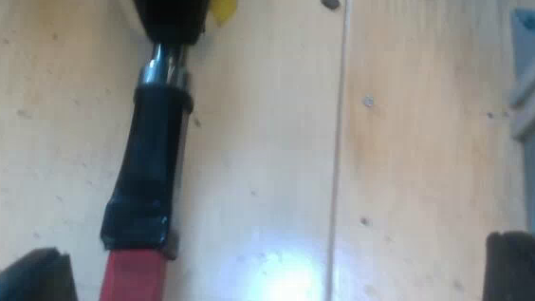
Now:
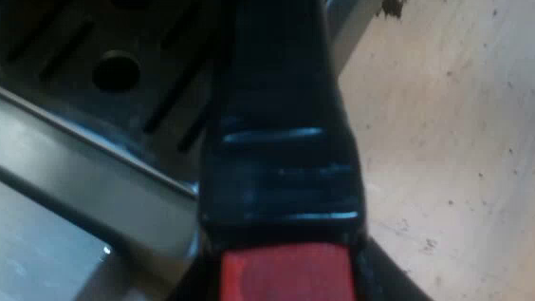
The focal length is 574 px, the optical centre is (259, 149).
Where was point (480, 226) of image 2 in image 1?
[65, 244]
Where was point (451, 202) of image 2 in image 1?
[37, 233]
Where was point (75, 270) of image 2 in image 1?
out of view
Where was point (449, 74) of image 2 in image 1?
[20, 113]
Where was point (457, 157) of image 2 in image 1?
[38, 189]
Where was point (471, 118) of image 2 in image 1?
[46, 147]
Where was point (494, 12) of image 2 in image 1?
[54, 37]
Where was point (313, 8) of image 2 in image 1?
moved
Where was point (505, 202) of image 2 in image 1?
[84, 214]
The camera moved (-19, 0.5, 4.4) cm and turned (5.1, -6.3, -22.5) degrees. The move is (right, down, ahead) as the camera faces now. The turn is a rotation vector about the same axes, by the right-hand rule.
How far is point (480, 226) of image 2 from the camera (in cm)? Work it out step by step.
Match in image 1: (65, 244)
Lens distortion: small
Without the rotation = (65, 244) rotated by (-5.1, 6.3, 22.5) degrees = (99, 224)
Disparity in x = 99 - 480 = -381 px
Pixels from centre = 99 - 259 = -160 px
Depth = (focal length * move right - pixels from centre * move ahead) / disparity = (574 * (-19) - (-160) * 4.4) / (-381) = (-10906 - (-704)) / (-381) = -10202 / (-381) = 26.8 cm
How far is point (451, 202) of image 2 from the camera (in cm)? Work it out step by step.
Match in image 1: (37, 233)
Lens distortion: small
Without the rotation = (37, 233) rotated by (-5.1, 6.3, 22.5) degrees = (79, 203)
Disparity in x = 79 - 451 = -372 px
Pixels from centre = 79 - 259 = -180 px
Depth = (focal length * move right - pixels from centre * move ahead) / disparity = (574 * (-19) - (-180) * 4.4) / (-372) = (-10906 - (-792)) / (-372) = -10114 / (-372) = 27.2 cm
